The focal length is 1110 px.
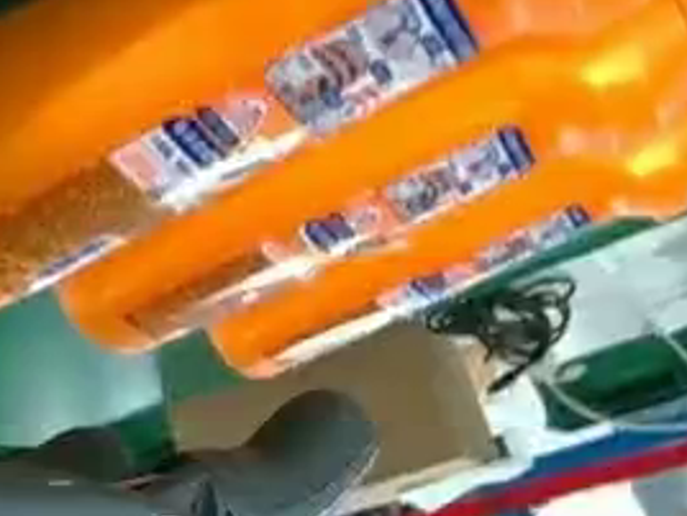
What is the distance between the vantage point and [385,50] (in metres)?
0.300

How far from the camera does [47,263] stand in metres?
0.330

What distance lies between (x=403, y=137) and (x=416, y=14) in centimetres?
9.6

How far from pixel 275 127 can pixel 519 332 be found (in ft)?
2.184

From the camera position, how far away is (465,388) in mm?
957

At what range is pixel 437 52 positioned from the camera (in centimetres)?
31.0

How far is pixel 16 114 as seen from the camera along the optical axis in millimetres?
290

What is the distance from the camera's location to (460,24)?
301 mm

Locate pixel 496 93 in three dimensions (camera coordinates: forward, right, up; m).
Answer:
(0.382, 0.048, 0.055)

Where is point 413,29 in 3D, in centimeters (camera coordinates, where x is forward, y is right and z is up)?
(29.7, 1.7, 6.0)

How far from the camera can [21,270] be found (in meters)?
0.329

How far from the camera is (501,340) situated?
0.948m

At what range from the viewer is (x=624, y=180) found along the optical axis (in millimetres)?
504

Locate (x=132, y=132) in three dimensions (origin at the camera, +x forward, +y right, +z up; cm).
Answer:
(29.7, -5.8, 3.4)
